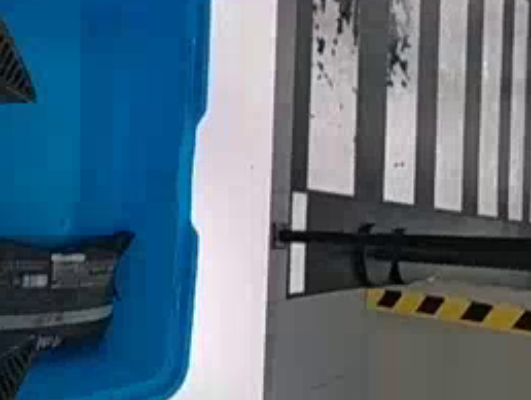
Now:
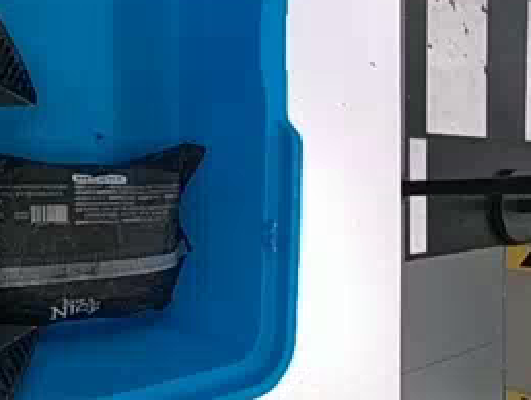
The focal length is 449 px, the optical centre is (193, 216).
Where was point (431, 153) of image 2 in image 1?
[310, 206]
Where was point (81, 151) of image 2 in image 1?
[49, 232]
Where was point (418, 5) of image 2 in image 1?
[304, 82]
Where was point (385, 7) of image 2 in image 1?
[262, 128]
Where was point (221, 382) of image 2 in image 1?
[140, 392]
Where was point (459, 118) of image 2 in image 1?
[333, 178]
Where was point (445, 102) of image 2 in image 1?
[323, 163]
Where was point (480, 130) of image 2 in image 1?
[349, 189]
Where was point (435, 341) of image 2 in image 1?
[308, 371]
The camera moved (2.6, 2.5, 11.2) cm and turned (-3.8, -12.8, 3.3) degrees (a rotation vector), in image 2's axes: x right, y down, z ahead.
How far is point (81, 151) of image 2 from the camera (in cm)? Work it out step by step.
Same point in image 1: (49, 232)
Lens distortion: small
Corrected for the turn = (49, 232) rotated by (3.8, 12.8, -3.3) degrees = (154, 207)
Parallax in x = 154 − 81 = 73 px
Pixels from centre = 154 − 193 = -39 px
Depth = (focal length × move right − pixels from centre × move ahead) ÷ parallax = (449 × 2.6 − (-39) × 11.2) ÷ 73 = (1167.4 − (-436.8)) ÷ 73 = 1604.2 ÷ 73 = 22.0 cm
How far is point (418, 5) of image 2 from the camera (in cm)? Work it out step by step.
Same point in image 1: (304, 82)
Lens distortion: small
Corrected for the turn = (304, 82) rotated by (3.8, 12.8, -3.3) degrees = (413, 26)
Parallax in y = 26 − 5 = 21 px
Pixels from centre = 26 − 216 = -190 px
Depth = (focal length × move down − pixels from centre × move ahead) ÷ parallax = (449 × 2.5 − (-190) × 11.2) ÷ 21 = (1122.5 − (-2128)) ÷ 21 = 3250.5 ÷ 21 = 154.8 cm
